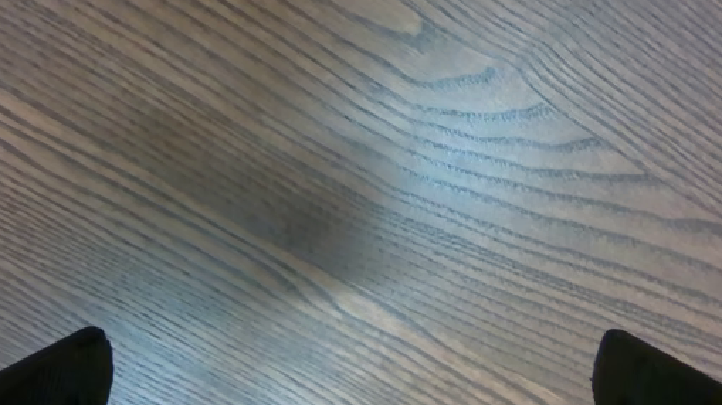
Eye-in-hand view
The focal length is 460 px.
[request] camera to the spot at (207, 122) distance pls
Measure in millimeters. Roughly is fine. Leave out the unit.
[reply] 203
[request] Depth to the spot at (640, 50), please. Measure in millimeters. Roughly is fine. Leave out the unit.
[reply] 219
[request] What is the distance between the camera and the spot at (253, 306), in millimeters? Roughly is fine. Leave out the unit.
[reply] 221
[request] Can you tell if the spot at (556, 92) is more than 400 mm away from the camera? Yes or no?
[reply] no
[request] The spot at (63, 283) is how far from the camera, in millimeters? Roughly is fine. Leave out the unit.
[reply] 209
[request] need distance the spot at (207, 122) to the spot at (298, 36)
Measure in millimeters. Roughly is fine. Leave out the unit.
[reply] 56
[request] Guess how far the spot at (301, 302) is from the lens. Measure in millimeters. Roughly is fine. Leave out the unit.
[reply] 223
